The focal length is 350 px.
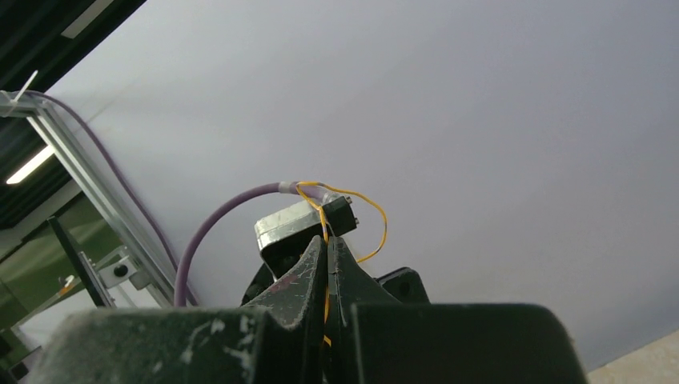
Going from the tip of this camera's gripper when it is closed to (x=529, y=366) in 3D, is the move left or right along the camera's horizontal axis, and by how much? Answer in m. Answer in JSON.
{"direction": "right", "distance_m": 0.021}

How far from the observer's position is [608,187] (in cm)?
54.5

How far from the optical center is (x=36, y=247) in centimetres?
355.2

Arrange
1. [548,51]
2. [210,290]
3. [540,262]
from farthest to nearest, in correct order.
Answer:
[210,290] → [540,262] → [548,51]

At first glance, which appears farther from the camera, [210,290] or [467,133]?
[210,290]

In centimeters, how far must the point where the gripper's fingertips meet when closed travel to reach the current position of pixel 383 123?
44.9

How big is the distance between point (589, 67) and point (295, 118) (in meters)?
0.46

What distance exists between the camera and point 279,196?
0.61 m

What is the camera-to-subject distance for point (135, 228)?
64.5 centimetres

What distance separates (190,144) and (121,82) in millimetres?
168

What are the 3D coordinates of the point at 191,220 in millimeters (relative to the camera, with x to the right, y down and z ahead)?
(-274, 48, 640)

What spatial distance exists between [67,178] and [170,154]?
3.75 m

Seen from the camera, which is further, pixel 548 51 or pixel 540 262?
pixel 540 262

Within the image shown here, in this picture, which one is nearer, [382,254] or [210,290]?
[382,254]

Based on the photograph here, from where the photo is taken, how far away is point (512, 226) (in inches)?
22.58

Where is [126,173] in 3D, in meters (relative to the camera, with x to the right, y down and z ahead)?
(-0.399, -0.040, 0.641)

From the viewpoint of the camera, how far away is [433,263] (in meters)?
0.60

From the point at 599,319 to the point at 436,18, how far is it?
0.57 metres

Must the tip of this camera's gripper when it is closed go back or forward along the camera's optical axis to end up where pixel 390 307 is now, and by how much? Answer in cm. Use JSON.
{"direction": "back", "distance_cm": 11.5}

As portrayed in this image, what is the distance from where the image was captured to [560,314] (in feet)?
1.92

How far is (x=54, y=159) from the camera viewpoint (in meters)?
3.05

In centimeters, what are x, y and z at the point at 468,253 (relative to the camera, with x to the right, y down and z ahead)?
(22.1, 10.1, 59.0)

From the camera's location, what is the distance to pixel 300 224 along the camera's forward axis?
197 millimetres

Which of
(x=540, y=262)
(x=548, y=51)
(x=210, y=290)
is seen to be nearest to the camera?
(x=548, y=51)

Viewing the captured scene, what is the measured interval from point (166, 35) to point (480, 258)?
662 mm

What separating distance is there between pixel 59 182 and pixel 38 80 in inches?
67.10

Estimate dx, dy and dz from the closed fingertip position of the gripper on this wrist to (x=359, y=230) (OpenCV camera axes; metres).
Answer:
(0.039, 0.043, 0.458)
